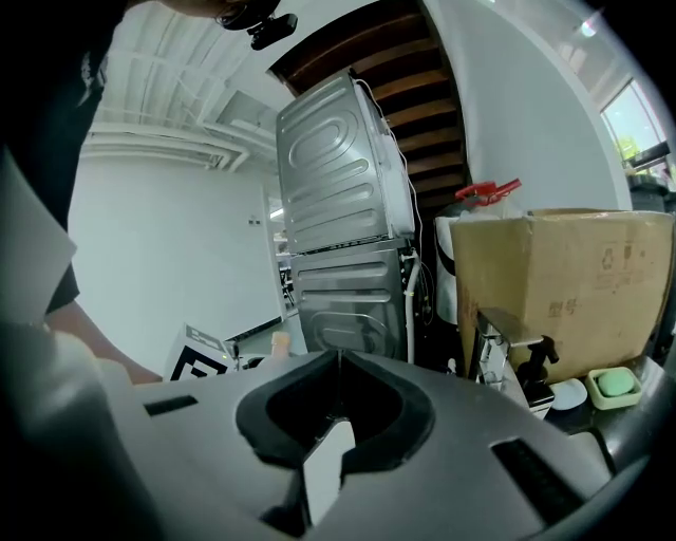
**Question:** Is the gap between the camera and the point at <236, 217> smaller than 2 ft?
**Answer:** Nope.

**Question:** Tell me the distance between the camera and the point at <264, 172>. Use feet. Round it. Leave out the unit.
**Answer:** 7

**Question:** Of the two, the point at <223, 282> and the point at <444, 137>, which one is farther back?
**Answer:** point at <223, 282>

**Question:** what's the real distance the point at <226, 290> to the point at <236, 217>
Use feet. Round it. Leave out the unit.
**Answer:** 3

